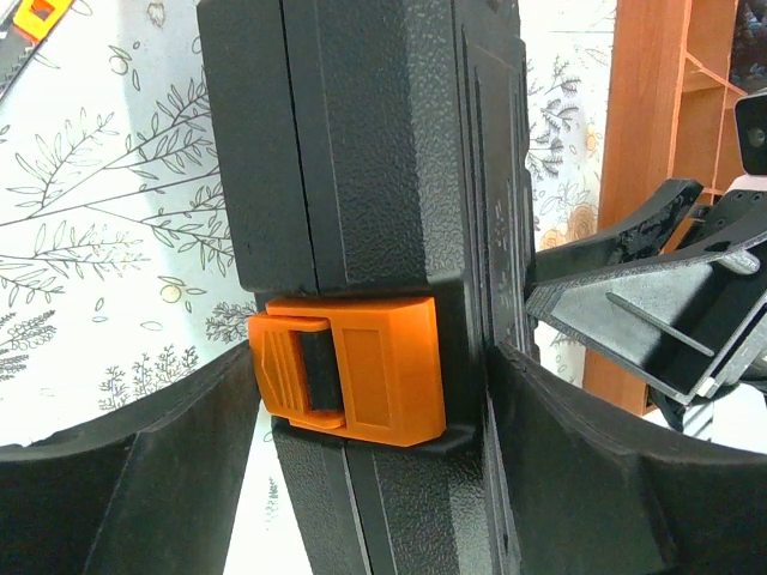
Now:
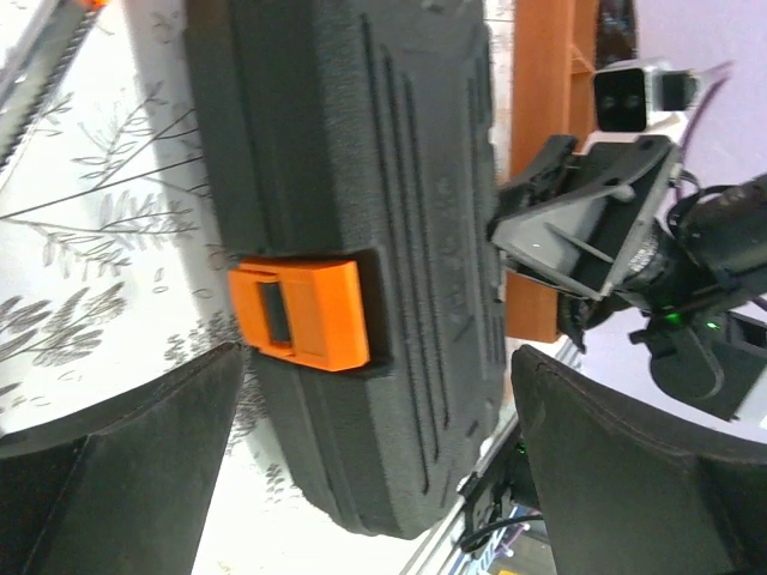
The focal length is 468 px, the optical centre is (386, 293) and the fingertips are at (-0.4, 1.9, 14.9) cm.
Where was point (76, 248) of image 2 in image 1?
[3, 274]
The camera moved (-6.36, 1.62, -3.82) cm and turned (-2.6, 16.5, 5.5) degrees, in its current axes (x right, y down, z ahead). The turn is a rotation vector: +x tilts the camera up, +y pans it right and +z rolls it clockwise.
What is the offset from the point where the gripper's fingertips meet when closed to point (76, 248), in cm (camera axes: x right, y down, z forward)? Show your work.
Match in image 1: (3, 274)
Lens distortion: small
Without the rotation = (3, 274) rotated by (2.6, -16.5, -5.5) degrees = (-305, 300)
Disparity in x = -305 - 76 = -381 px
Pixels from centre = -305 - 386 = -691 px
Depth = (focal length * move right - pixels from centre * move ahead) / disparity = (468 * (-6.36) - (-691) * (-3.82)) / (-381) = (-2976.48 - 2639.62) / (-381) = -5616.1 / (-381) = 14.7 cm
Right of the camera ≈ -9.9 cm
Down from the camera ≈ -1.5 cm
From the fingertips = (right, down, depth) - fingertips = (-9.9, -1.5, 14.7) - (-0.4, 1.9, 14.9) = (-9.5, -3.4, -0.2) cm
Between the fingers? no
